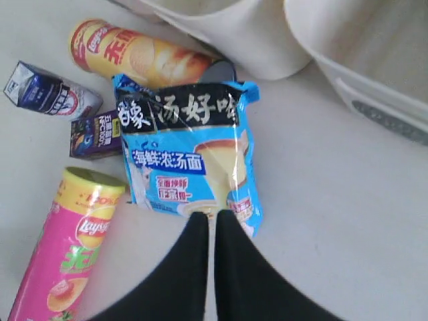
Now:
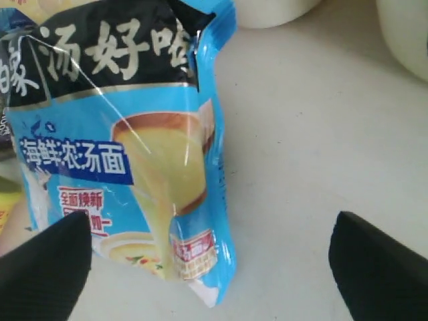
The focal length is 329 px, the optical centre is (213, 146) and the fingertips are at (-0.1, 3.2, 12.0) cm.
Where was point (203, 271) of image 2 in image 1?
[246, 218]
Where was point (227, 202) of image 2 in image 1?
[256, 183]
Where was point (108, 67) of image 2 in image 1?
[194, 118]
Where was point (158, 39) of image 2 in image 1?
[220, 104]
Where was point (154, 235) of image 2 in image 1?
[217, 201]
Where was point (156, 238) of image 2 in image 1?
[218, 202]
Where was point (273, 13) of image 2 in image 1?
[274, 73]
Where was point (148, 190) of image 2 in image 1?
[215, 177]
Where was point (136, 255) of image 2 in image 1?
[205, 212]
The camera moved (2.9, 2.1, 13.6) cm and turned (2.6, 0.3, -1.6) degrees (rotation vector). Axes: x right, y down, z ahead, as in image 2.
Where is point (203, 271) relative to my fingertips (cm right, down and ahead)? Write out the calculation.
Same point in image 1: (246, 218)
Lens distortion: small
With the camera's turn undone = (246, 218) rotated by (-2.6, -0.3, 1.6) degrees = (242, 235)
Parallax in x = 242 − 203 = 39 px
Pixels from centre = 242 − 213 = 29 px
Depth = (focal length × move right − pixels from centre × move ahead) / parallax = (329 × 2.9 − 29 × 13.6) / 39 = (954.1 − 394.4) / 39 = 559.7 / 39 = 14.4 cm
Right of the camera = (x − centre x) × depth / focal length = (203 − 213) × 14.4 / 329 = -0.4 cm
Down from the camera = (y − centre y) × depth / focal length = (271 − 146) × 14.4 / 329 = 5.5 cm
Offset = (right, down, depth) − fingertips = (-0.4, 5.5, 14.4) − (-0.1, 3.2, 12.0) = (-0.3, 2.3, 2.4) cm
Is that point where the fingertips would close? no
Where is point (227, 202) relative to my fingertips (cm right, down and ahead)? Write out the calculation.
Same point in image 1: (256, 183)
Lens distortion: small, but there's too little parallax to triangulate reliably
Depth by eye ≈ 18.9 cm
Right of the camera = (x − centre x) × depth / focal length = (227 − 213) × 18.9 / 329 = 0.8 cm
Down from the camera = (y − centre y) × depth / focal length = (202 − 146) × 18.9 / 329 = 3.2 cm
Offset = (right, down, depth) − fingertips = (0.8, 3.2, 18.9) − (-0.1, 3.2, 12.0) = (0.9, 0.0, 6.9) cm
Is that point where the fingertips would close? no
